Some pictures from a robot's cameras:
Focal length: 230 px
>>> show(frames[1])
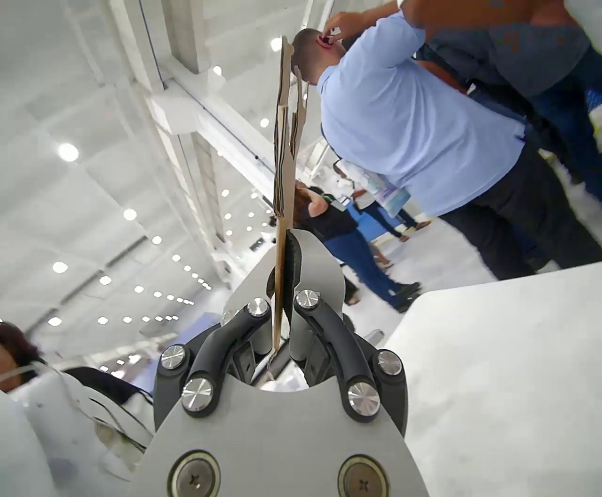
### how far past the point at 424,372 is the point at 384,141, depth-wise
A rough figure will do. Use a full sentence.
The range offset of the point at 384,141 beyond the point at 424,372 is 11 in.

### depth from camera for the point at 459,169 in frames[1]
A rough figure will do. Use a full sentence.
The picture puts the point at 459,169 in frames[1] at a depth of 28 in.

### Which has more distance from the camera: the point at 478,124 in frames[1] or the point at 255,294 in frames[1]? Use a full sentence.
Comparing how far the point at 255,294 in frames[1] and the point at 478,124 in frames[1] are from the camera, the farther is the point at 478,124 in frames[1].

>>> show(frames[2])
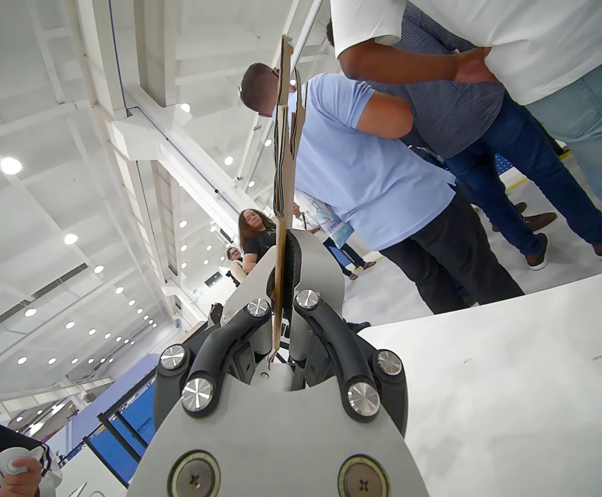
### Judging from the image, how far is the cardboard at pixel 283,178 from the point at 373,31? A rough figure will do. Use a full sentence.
The estimated distance from the point at 373,31 to the cardboard at pixel 283,178 is 23 in.

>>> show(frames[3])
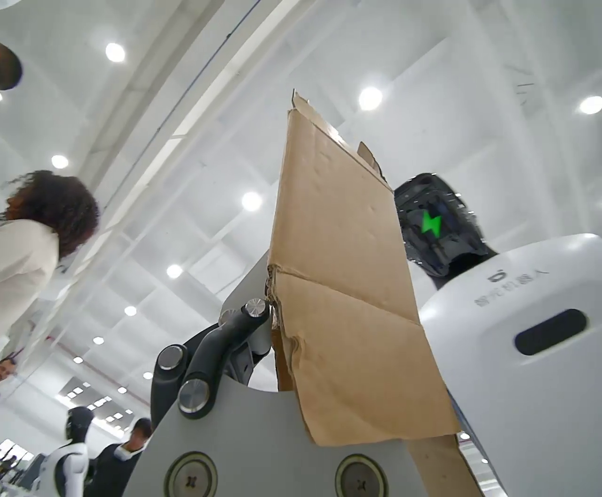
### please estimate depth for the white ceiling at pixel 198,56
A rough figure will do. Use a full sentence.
From the viewpoint of this photo, the white ceiling at pixel 198,56 is 101 in away.

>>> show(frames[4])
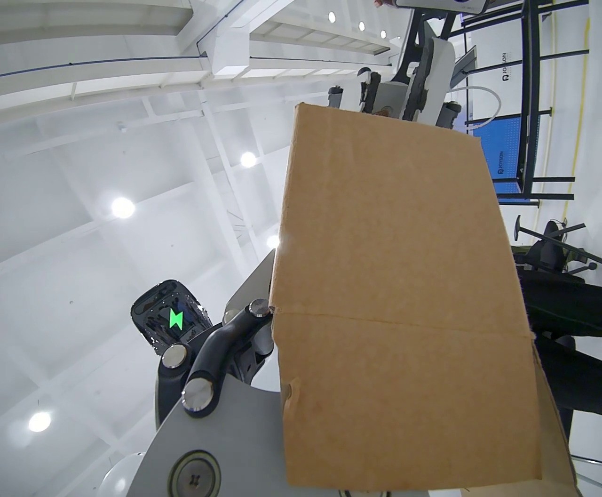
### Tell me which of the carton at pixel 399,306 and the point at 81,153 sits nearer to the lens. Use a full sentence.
In the depth comparison of the carton at pixel 399,306 and the point at 81,153, the closer one is the carton at pixel 399,306.

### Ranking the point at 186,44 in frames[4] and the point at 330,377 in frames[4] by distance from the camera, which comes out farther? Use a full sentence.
Between the point at 186,44 in frames[4] and the point at 330,377 in frames[4], the greater distance from the camera belongs to the point at 186,44 in frames[4].

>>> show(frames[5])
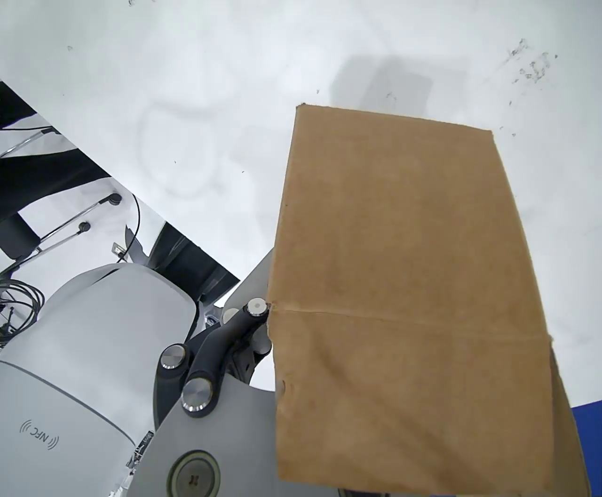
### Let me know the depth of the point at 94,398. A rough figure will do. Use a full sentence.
The point at 94,398 lies at roughly 9 in from the camera.

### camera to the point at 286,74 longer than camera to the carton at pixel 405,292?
yes

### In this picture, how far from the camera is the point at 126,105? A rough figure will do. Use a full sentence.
Looking through the camera, the point at 126,105 is about 7 in away.

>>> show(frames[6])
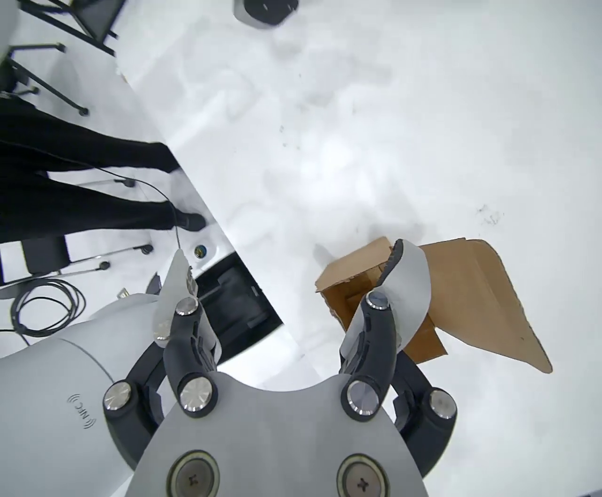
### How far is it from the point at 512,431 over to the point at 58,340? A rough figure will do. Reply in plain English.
Straight-line distance, the point at 512,431 to the point at 58,340: 23 in.

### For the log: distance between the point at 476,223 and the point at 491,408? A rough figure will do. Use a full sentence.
distance from the point at 476,223 to the point at 491,408 is roughly 9 in

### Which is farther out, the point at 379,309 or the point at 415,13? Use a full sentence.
From the camera's viewpoint, the farther of the point at 379,309 and the point at 415,13 is the point at 415,13.

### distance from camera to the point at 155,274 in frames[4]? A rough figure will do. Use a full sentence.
From the look of it, the point at 155,274 in frames[4] is 122 in from the camera.

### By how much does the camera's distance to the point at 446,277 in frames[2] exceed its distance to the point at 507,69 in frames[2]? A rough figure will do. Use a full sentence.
The depth of the point at 446,277 in frames[2] minus the depth of the point at 507,69 in frames[2] comes out to 22 in.

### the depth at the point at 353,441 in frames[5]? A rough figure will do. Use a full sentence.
The point at 353,441 in frames[5] sits 2 in from the camera.

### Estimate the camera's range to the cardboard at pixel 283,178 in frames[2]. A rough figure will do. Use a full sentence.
The depth of the cardboard at pixel 283,178 in frames[2] is 4 in.

